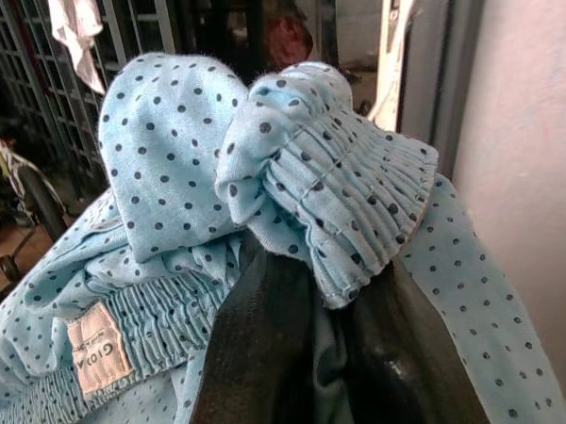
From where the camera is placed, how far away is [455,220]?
0.11 m

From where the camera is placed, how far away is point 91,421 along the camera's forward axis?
0.384 feet

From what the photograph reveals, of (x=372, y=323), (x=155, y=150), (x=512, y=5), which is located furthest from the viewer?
(x=512, y=5)

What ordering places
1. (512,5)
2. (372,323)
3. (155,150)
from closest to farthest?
1. (372,323)
2. (155,150)
3. (512,5)

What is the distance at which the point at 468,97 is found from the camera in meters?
0.50

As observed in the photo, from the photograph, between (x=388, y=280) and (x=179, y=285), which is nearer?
(x=388, y=280)

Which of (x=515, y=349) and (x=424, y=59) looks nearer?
(x=515, y=349)

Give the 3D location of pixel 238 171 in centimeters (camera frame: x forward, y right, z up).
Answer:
(6.6, -0.8, 0.7)

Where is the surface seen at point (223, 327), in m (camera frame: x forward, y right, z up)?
(0.062, -0.010, -0.018)

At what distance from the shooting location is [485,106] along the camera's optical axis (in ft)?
1.61

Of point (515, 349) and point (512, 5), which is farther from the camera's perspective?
point (512, 5)

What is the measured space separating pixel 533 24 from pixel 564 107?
10.1 centimetres

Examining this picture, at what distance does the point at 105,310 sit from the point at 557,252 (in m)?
0.58

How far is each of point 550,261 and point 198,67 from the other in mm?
589

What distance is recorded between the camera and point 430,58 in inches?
18.26

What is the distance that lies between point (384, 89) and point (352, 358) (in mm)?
618

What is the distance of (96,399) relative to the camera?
11.1 cm

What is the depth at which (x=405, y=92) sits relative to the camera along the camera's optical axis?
0.51 meters

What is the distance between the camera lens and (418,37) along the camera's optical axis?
0.46 meters

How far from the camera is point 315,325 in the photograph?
6.5cm

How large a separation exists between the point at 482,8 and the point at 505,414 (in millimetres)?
479

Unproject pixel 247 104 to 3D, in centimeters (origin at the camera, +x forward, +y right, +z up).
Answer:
(7.1, -0.7, 2.0)

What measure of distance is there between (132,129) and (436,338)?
76mm
